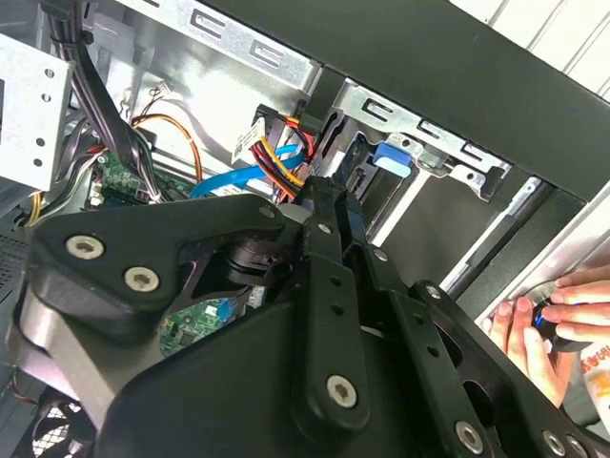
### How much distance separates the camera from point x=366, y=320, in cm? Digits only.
10.9

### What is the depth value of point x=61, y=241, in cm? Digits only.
6.7

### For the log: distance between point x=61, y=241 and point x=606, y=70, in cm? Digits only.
39.4

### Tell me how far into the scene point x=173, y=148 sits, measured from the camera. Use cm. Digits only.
31.5

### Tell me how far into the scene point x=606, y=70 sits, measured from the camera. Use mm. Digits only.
302

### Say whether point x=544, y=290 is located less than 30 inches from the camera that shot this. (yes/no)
Yes

